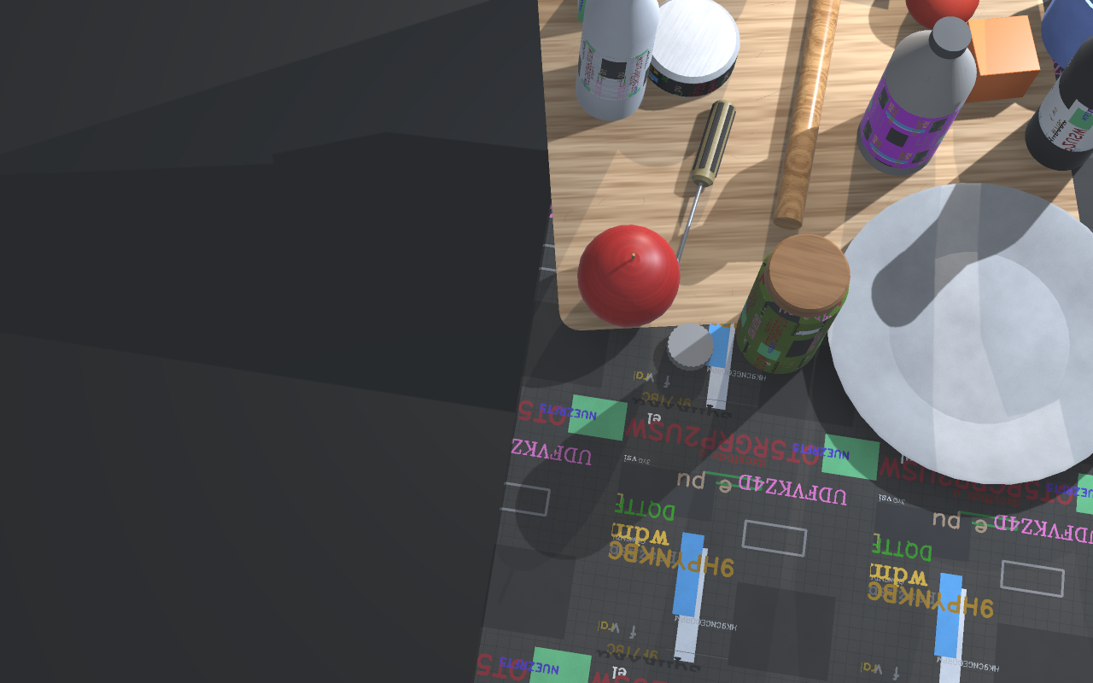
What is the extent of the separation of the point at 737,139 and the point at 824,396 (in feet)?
0.79

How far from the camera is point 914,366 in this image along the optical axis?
1471 millimetres

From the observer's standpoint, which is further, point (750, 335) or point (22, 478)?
point (22, 478)

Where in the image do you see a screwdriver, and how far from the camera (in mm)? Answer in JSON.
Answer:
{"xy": [710, 154], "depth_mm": 1508}

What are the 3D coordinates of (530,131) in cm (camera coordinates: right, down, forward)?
(-2.1, -27.5, 232.2)

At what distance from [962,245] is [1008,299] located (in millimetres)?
59

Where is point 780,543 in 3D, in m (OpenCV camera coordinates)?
(0.188, 0.162, 1.424)

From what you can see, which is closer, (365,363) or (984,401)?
(984,401)

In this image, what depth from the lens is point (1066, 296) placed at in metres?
1.49

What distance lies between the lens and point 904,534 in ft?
4.69

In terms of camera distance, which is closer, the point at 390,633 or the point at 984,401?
the point at 984,401

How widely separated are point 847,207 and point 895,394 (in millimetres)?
172

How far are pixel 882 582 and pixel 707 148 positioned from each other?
0.39 meters

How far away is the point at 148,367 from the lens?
7.219 ft

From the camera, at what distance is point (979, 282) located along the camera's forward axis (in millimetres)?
1497

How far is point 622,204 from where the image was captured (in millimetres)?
1512

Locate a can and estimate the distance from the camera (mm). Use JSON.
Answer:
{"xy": [693, 48], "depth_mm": 1522}

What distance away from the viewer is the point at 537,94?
233.9 centimetres

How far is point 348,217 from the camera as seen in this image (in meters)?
2.27
